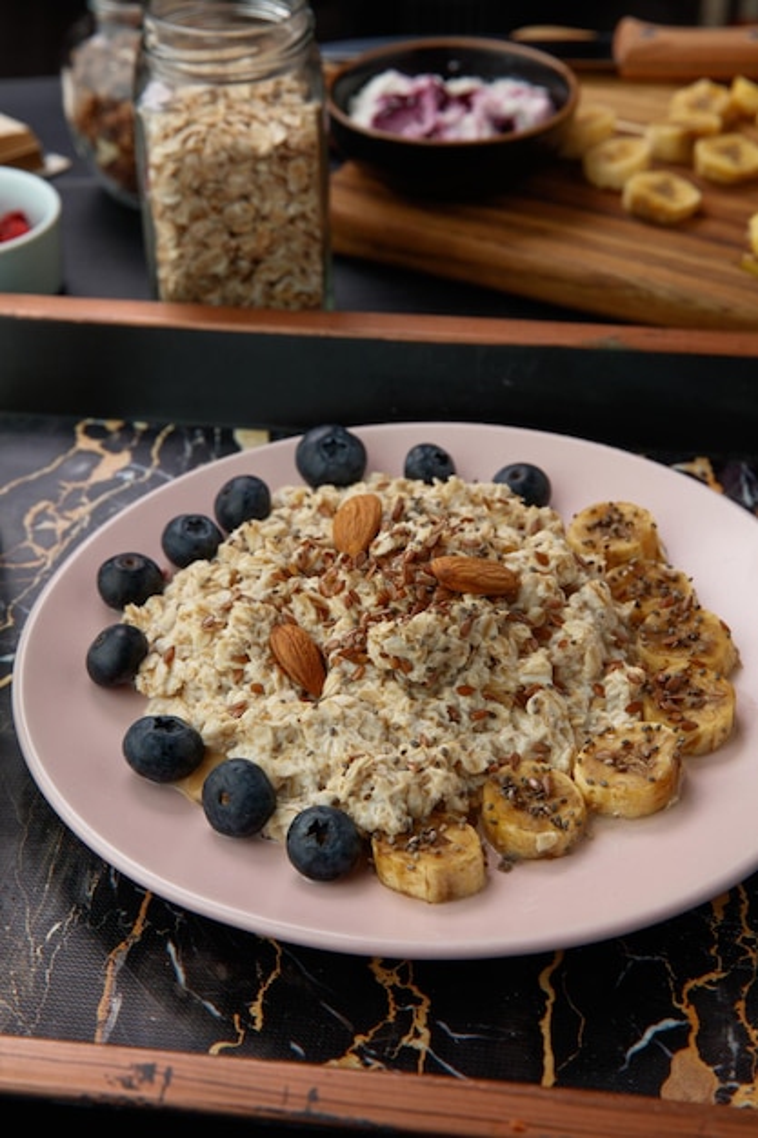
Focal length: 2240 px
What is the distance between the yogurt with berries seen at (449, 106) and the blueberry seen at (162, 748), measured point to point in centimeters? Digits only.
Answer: 37
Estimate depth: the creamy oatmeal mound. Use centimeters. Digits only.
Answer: 61
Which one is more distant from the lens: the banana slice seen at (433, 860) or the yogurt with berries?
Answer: yogurt with berries
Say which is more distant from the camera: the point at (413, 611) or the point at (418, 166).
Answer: point at (418, 166)
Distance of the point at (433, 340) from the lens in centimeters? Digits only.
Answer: 75
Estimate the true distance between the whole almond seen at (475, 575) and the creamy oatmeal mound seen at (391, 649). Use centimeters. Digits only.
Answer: 3
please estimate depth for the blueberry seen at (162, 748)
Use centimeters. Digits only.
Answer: 60
